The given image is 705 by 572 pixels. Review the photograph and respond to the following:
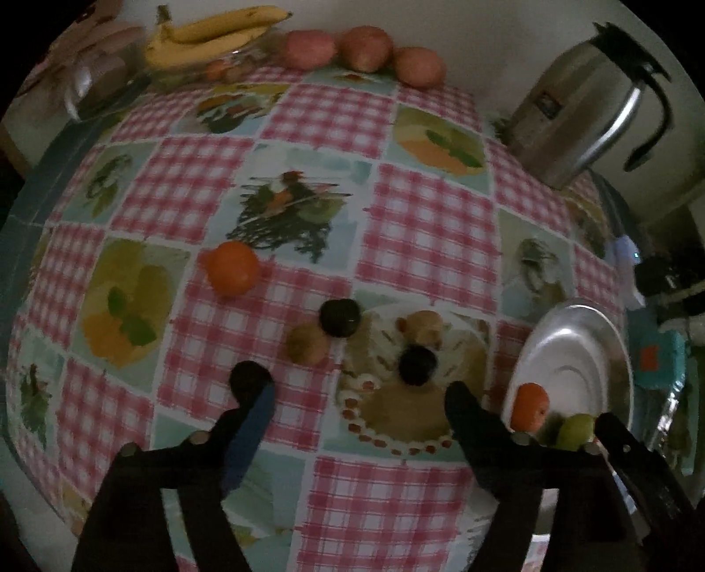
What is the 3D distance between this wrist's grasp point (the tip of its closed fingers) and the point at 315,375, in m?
0.056

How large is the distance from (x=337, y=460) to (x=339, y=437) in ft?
0.058

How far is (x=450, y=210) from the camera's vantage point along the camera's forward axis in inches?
8.99

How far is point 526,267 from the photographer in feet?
0.750

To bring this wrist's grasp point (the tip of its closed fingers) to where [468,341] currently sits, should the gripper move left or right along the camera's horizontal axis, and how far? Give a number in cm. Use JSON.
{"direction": "right", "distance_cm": 8.8}

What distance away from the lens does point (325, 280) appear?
0.195 metres

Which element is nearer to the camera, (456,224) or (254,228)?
(254,228)

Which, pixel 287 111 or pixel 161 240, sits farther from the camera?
pixel 287 111

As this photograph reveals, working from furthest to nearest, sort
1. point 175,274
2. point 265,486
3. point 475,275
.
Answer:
point 475,275 > point 175,274 > point 265,486

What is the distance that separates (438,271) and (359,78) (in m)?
0.301

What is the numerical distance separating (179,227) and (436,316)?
0.219 meters

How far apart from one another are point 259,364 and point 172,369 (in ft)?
0.247

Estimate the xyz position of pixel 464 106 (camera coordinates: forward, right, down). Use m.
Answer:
(0.290, 0.157, -0.298)

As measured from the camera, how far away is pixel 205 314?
176 millimetres

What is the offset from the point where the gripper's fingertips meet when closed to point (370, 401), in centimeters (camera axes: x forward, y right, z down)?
(4.9, 1.0, 2.9)

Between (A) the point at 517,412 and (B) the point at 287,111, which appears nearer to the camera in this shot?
(A) the point at 517,412

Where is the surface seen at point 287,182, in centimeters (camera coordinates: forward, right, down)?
(21.1, -6.0, -11.0)

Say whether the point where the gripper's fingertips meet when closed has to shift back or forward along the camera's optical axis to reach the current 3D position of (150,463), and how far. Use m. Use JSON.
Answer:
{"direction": "back", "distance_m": 0.078}

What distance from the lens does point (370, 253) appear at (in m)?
0.205

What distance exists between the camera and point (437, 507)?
0.163 metres

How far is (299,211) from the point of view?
20.6cm

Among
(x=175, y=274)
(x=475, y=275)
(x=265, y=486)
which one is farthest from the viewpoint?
(x=475, y=275)

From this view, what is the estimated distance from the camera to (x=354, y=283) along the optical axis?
0.198 m

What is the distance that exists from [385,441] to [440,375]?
0.208 ft

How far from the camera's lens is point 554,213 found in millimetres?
259

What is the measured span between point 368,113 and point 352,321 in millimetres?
239

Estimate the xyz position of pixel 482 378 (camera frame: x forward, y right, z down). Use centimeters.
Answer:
(19.5, 10.0, 5.5)
